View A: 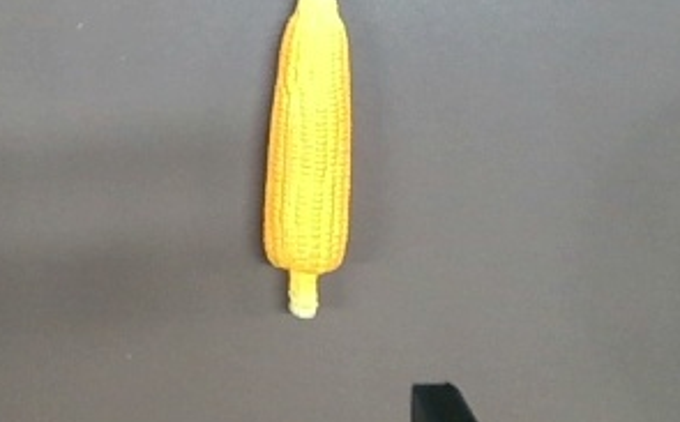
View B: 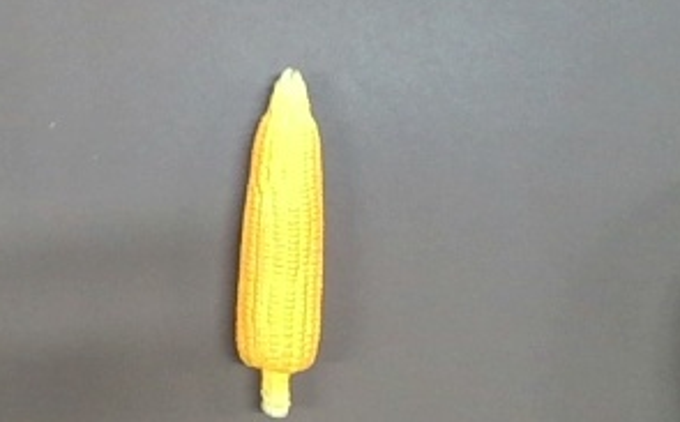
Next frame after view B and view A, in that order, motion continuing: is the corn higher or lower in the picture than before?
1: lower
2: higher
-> 2: higher
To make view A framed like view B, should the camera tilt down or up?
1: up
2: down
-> 1: up
